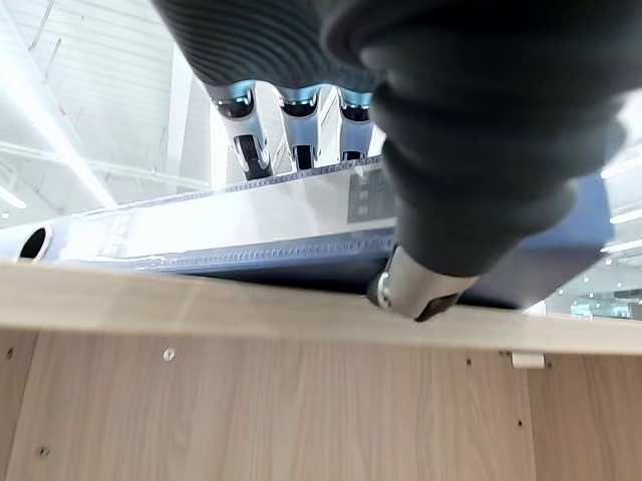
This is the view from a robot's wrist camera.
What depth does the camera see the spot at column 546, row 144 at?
5.1 cm
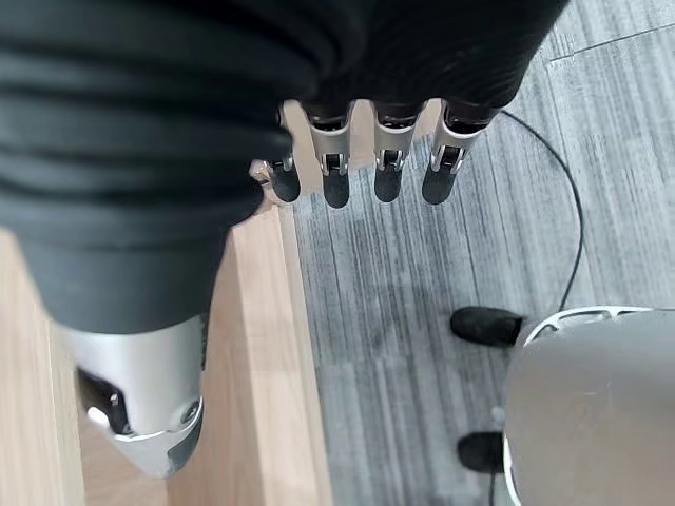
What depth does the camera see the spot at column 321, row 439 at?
65.7 cm
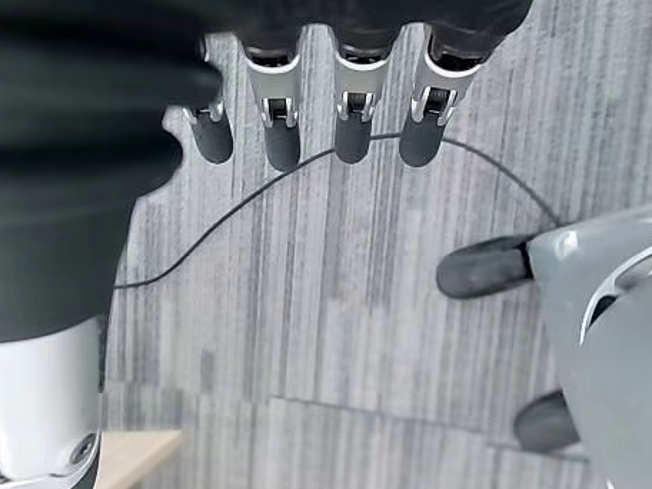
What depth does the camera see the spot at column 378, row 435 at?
64.4 cm
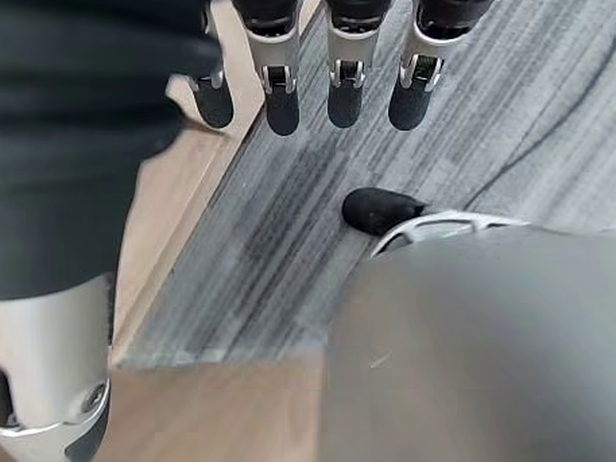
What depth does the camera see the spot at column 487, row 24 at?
58.7 cm
